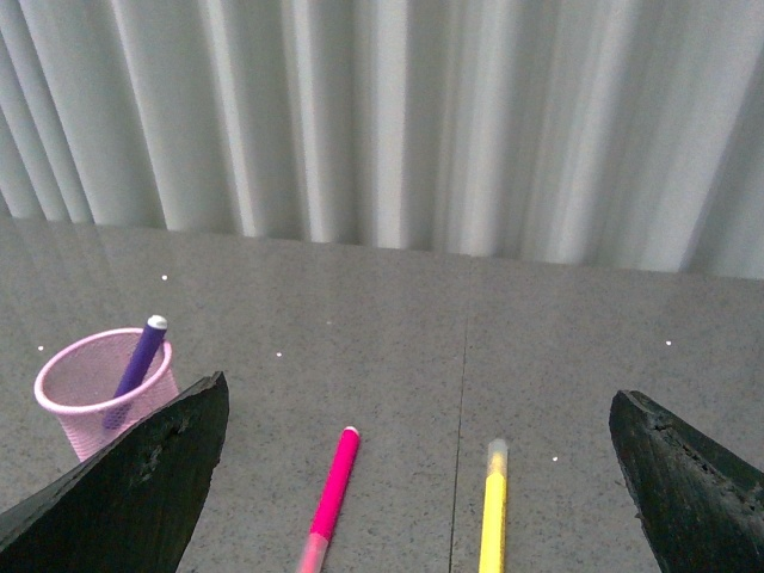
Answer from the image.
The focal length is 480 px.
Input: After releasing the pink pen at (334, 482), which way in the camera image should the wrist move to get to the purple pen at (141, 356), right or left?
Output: left
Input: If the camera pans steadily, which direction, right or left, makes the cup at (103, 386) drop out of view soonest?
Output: right
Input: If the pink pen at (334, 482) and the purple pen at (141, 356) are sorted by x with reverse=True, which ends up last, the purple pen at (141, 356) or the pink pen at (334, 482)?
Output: the purple pen
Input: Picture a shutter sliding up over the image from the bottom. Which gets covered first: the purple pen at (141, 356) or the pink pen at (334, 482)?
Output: the pink pen
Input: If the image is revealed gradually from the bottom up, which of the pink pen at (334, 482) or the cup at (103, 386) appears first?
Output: the pink pen
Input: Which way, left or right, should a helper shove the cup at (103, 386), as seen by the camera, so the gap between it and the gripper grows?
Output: left
